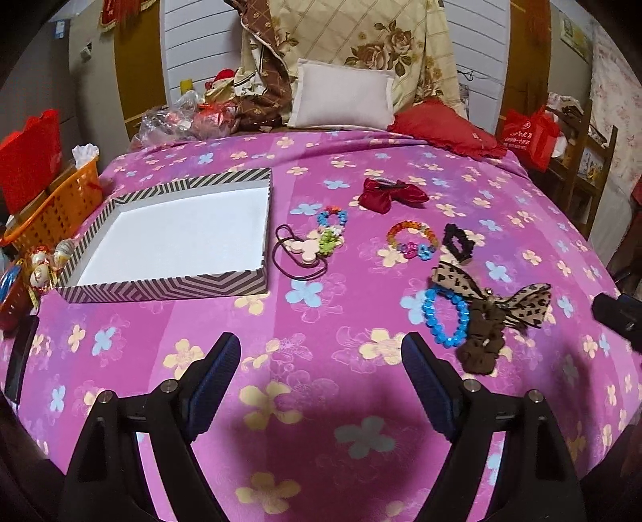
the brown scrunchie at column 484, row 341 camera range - 18 cm
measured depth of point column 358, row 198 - 35 cm
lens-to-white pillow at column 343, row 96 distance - 77 cm
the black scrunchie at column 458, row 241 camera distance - 30 cm
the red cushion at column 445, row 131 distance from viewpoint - 62 cm
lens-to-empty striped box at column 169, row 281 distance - 21 cm
